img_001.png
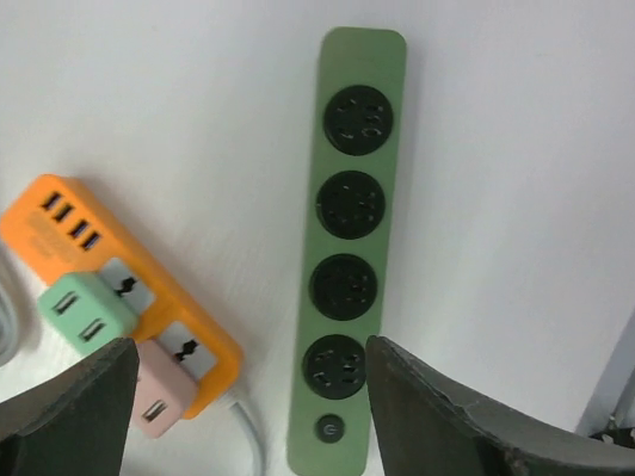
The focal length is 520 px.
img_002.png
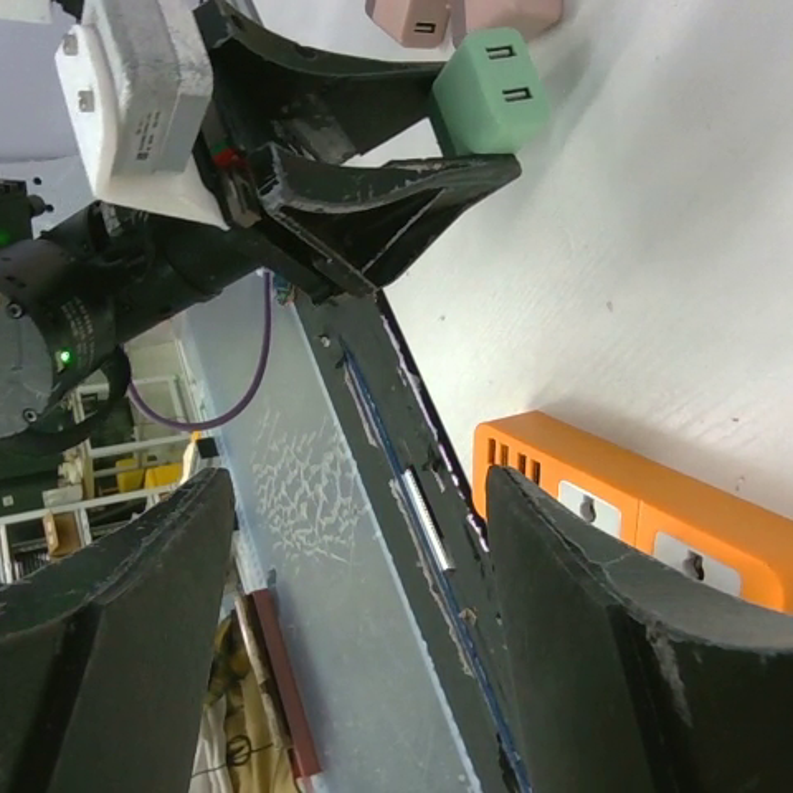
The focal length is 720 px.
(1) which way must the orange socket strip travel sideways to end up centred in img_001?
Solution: right
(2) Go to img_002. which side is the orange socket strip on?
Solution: right
